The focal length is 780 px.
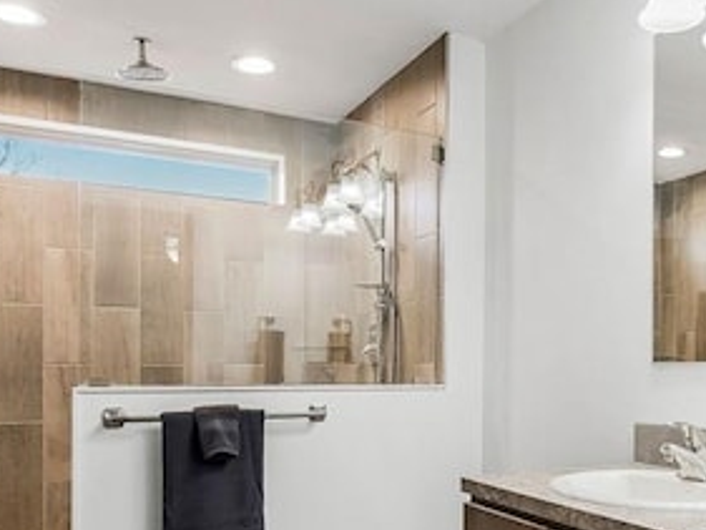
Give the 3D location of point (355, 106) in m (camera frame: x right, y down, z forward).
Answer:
(0.04, -0.68, 3.61)

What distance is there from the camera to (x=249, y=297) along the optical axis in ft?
8.68

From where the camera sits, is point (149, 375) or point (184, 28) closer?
point (149, 375)

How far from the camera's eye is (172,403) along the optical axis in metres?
2.47

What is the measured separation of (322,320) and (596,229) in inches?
38.6

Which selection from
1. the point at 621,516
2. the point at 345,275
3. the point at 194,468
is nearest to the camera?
the point at 621,516

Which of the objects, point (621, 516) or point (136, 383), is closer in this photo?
point (621, 516)

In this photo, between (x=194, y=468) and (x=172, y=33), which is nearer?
(x=194, y=468)

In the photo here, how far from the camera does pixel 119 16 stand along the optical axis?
295 cm

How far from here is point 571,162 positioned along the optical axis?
2.38 metres

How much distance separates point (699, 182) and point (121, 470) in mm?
1804

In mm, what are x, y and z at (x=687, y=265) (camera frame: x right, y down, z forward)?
(864, -6, 1908)

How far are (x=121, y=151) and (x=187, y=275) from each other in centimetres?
46

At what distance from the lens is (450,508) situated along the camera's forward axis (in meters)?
2.73

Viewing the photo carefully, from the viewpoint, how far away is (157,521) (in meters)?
2.39

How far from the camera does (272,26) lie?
116 inches

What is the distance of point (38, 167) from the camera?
3145 millimetres

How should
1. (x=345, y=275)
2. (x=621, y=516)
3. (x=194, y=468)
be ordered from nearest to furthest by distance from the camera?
(x=621, y=516), (x=194, y=468), (x=345, y=275)

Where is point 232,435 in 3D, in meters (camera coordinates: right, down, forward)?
(-0.34, 0.51, 2.38)

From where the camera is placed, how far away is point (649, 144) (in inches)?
80.6

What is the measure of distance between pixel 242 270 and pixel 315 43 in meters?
0.94

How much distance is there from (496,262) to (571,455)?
79 cm

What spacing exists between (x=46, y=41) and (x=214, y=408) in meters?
1.60
